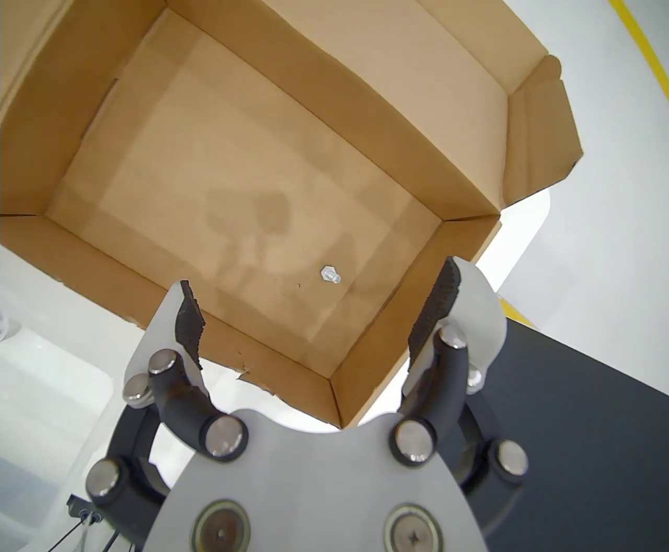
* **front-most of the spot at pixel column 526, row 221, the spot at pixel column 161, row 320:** spot at pixel column 161, row 320
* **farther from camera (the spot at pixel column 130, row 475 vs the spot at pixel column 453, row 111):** spot at pixel column 453, row 111
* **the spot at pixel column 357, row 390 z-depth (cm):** 21.5
